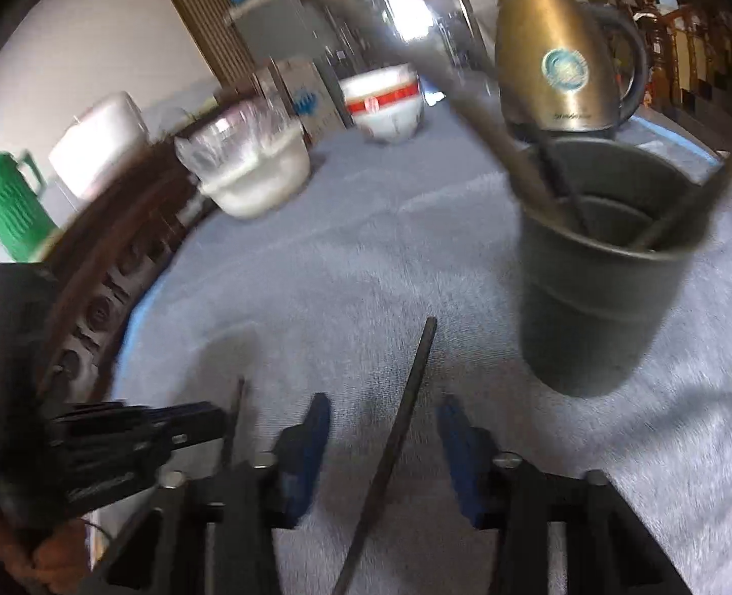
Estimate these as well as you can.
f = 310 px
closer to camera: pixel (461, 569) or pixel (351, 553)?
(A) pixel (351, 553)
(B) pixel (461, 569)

B

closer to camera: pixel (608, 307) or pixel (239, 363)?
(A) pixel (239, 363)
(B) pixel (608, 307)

B

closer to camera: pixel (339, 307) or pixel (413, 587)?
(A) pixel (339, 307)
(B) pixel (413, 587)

B

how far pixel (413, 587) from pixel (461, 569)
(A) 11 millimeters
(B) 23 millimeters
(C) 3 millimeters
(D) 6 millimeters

B

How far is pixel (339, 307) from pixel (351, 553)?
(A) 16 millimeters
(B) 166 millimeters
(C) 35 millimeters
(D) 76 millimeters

B

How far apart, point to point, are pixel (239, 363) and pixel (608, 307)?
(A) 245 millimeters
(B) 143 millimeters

A

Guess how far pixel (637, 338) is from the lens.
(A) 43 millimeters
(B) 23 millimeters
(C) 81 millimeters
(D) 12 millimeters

C

